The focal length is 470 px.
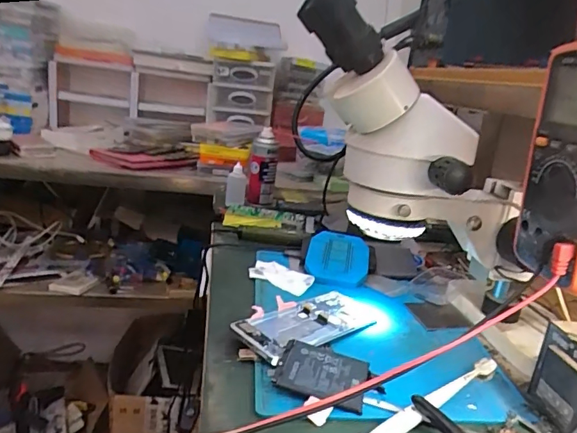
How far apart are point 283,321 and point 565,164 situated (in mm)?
312

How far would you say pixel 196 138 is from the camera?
106.8cm

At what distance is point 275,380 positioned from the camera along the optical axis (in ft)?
1.314

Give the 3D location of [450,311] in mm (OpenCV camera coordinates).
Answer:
(204, 120, 573)

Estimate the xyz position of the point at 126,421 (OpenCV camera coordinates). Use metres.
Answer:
(-0.403, 0.514, 1.195)

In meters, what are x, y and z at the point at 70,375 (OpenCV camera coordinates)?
(-0.689, 0.504, 1.525)

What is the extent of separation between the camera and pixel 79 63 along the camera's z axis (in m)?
1.260

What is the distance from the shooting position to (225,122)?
111.3 centimetres

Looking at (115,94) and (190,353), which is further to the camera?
(190,353)

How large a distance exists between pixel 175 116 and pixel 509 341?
100.4cm

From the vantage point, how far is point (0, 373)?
5.116ft

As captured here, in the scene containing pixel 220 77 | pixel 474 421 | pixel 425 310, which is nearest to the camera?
pixel 474 421

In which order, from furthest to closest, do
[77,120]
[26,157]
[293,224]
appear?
[77,120] → [26,157] → [293,224]

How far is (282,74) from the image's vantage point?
3.653ft

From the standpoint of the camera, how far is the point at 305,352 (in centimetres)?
43.0

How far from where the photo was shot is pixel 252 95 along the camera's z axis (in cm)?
117.8

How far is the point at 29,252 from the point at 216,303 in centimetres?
78.1

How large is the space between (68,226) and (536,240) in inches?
48.24

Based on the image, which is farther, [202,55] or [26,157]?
[202,55]

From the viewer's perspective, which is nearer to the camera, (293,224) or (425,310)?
(425,310)

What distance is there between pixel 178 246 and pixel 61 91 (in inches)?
22.34

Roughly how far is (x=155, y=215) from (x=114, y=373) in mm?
457

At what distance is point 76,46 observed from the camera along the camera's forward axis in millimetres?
1239
